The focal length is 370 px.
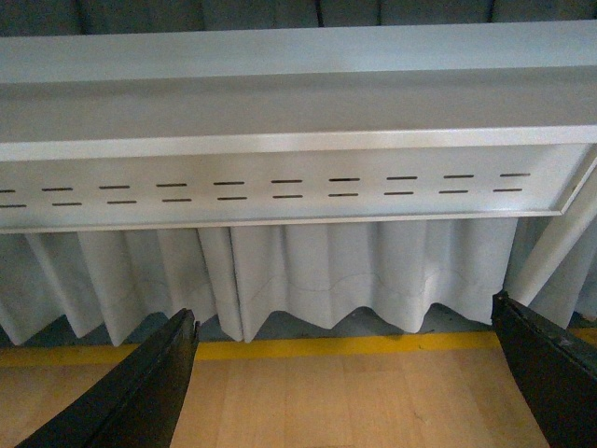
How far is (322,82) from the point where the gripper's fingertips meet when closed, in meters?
0.46

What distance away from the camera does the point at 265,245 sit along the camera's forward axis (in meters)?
0.69

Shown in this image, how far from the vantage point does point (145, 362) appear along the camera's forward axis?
7.7 centimetres

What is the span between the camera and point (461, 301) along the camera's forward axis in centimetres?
71.8

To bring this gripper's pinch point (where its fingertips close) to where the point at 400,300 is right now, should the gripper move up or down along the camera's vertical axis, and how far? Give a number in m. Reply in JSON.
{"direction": "down", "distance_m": 0.117}

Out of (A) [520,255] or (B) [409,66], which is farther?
(A) [520,255]

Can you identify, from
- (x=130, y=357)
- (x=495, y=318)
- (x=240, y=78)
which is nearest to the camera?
(x=130, y=357)

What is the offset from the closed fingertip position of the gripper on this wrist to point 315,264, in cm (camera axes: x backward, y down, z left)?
(-60.7, 4.6, -2.4)

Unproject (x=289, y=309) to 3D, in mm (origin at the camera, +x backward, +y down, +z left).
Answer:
(-755, 164, 19)

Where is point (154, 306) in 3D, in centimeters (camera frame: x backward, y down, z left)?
(-75.9, 16.0, 29.6)

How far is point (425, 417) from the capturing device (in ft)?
2.17

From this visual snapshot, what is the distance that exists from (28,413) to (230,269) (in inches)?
19.15

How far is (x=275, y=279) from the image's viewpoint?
0.73 m

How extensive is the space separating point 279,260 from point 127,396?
645 mm

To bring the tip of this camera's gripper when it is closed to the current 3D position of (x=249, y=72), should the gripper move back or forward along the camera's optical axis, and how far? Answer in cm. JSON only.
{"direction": "forward", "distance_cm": 43.1}

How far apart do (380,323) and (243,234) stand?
39.1 centimetres

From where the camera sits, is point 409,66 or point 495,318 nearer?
point 495,318

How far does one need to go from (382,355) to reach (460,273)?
0.23m

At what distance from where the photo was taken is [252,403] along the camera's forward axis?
696mm

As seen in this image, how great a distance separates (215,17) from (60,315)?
0.66 m

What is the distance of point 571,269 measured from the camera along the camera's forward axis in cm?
69.4

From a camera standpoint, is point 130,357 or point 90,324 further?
point 90,324

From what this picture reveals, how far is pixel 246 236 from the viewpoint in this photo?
2.127 feet

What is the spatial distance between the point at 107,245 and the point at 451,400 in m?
0.70

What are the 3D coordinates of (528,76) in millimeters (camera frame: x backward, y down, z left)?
(-516, -214, -322)

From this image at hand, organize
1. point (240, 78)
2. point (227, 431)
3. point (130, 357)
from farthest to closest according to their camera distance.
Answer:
point (227, 431)
point (240, 78)
point (130, 357)

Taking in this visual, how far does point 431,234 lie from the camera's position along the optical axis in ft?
2.37
